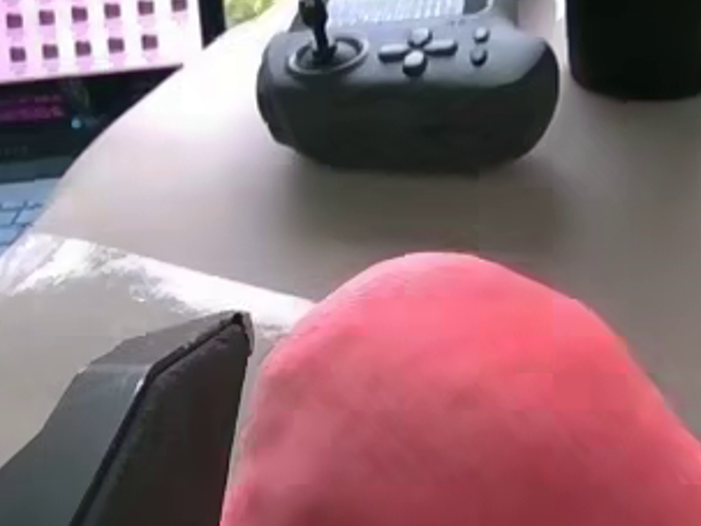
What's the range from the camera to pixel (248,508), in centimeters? That's 13.1 centimeters.
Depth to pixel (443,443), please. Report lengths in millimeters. Pixel (443,443) sits about 123 millimeters away.
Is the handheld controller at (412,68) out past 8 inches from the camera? Yes
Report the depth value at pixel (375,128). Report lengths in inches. 11.3 inches from the camera.
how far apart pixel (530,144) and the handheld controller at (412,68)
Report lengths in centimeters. They're about 4.3 centimeters apart.
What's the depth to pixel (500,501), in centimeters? Depth: 11.7 centimeters.
